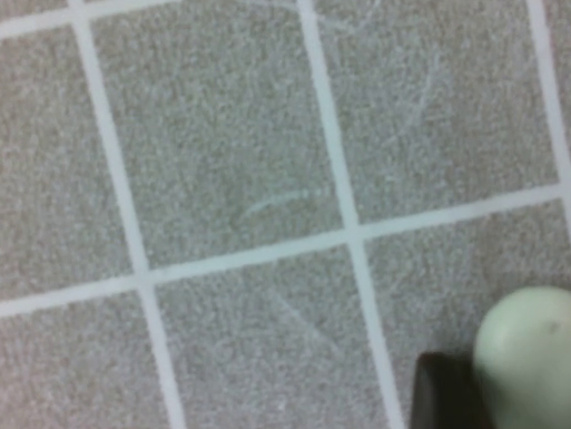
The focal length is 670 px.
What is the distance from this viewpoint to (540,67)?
0.121 m

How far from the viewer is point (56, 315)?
120 mm

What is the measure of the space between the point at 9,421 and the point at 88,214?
0.133 ft

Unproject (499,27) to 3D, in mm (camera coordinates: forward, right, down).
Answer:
(121, 37, -33)

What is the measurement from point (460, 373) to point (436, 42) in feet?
0.186

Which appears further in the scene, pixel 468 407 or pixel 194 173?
pixel 194 173

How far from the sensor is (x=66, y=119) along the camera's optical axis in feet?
0.388

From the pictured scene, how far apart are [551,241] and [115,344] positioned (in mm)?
81

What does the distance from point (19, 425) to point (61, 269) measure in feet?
0.097

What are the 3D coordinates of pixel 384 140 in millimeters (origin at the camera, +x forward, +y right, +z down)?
(121, 18, -13)

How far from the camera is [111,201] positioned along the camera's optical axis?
0.119 metres

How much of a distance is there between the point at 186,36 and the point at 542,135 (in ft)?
0.213

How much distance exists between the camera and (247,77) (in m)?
0.119

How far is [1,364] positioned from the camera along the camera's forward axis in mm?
121

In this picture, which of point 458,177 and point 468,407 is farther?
point 458,177

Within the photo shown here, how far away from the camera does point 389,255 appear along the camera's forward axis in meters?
0.122

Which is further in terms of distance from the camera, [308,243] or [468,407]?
[308,243]

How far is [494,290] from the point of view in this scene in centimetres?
12.3

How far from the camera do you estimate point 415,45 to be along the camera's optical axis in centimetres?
12.0

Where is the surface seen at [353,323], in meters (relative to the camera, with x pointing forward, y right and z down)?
(0.123, 0.012, 0.020)

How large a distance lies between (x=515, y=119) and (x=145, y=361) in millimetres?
79
